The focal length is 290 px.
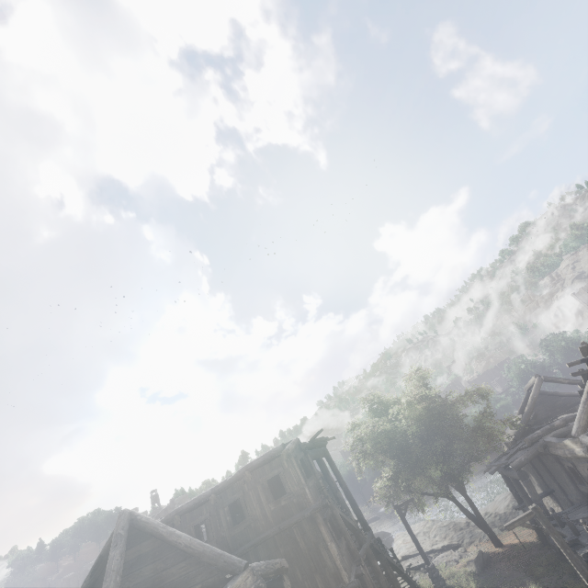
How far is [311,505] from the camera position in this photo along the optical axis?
13312mm

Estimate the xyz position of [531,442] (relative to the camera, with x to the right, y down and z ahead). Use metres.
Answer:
(14.02, 8.76, 17.36)

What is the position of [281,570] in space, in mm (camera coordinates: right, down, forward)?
(-444, 9875, 10516)

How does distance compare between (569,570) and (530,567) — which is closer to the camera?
(569,570)

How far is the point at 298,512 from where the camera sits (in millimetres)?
13438

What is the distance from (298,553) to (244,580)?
512cm

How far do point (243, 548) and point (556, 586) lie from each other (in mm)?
16031

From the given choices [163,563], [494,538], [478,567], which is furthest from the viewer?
[494,538]

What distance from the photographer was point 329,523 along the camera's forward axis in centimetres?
1425

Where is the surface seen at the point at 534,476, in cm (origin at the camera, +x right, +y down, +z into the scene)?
(1744, 1324, 2134)

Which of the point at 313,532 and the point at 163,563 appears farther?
the point at 313,532

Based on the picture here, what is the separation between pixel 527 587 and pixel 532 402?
11150 millimetres

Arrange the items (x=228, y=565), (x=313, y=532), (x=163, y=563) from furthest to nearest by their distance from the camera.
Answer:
1. (x=313, y=532)
2. (x=163, y=563)
3. (x=228, y=565)

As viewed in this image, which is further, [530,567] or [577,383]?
[577,383]

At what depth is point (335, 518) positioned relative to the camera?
47.8 feet

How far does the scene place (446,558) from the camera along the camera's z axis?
22.8 meters

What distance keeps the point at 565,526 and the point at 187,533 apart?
1850 cm

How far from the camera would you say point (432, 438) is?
25188mm

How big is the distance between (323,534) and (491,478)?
48062 mm

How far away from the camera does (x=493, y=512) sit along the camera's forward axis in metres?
26.2

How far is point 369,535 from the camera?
17156mm

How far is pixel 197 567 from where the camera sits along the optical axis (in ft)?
31.4

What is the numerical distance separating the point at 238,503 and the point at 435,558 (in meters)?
18.6
